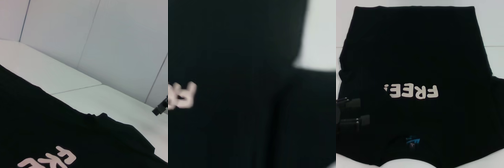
How far off is the shirt seen at <27, 134> from whoever took this picture? Use cm. No need to be exact.
Answer:
The camera is 43 cm from the shirt seen at <27, 134>.
how far point <75, 95> from the shirt seen at <27, 134>
Use cm. No need to be exact.
Answer:
The distance is about 32 cm.
Need depth of point <114, 56> from the camera. Use cm. No need to be exact.
Answer:
I'd say 98 cm.
Depth-wise, point <8, 98> or point <135, 82>: which comes first?
Answer:
I'd say point <8, 98>.
